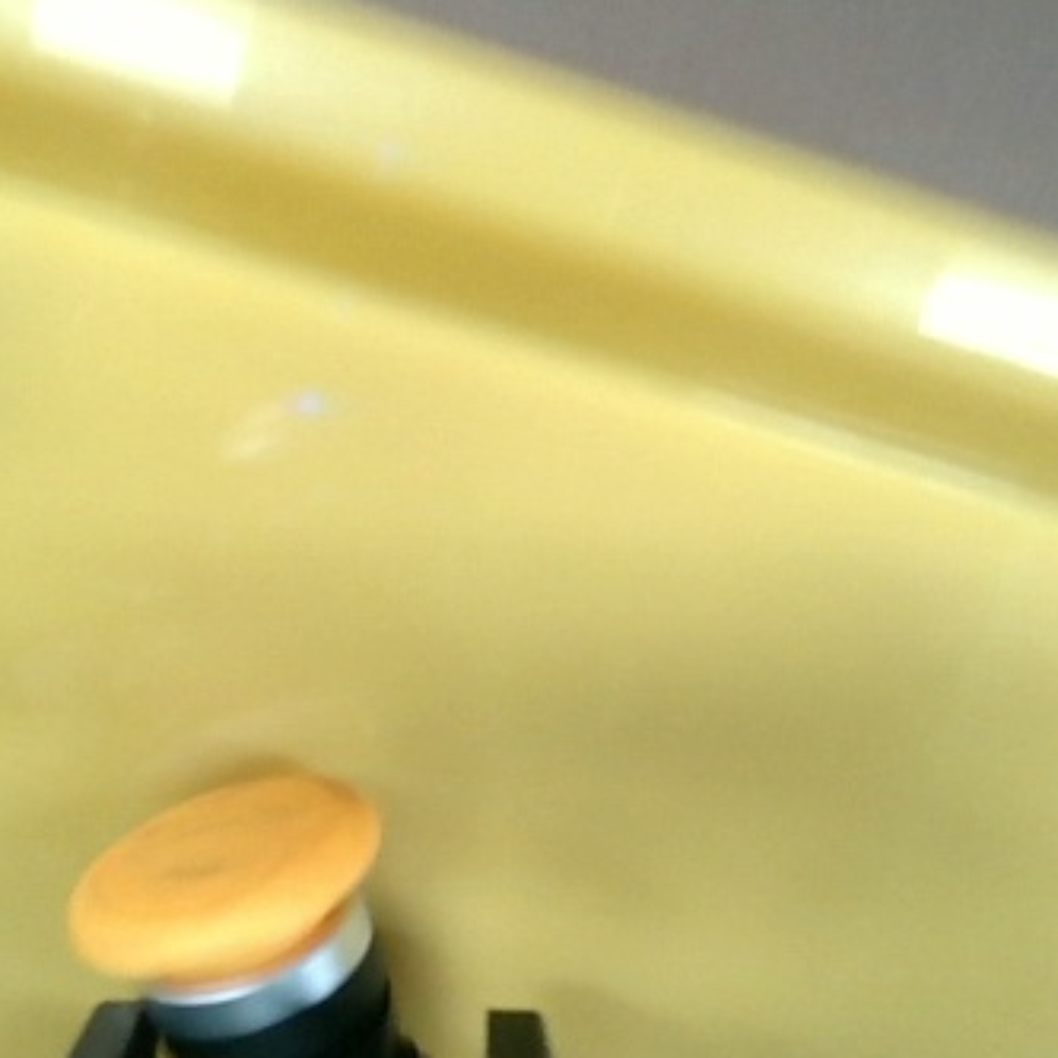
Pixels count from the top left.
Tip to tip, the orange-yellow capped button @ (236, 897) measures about 3.9 cm.
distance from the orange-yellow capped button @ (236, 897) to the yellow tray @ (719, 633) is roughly 7.1 cm
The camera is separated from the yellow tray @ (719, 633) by 16.2 cm.
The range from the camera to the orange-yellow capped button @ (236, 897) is 14.0 cm.
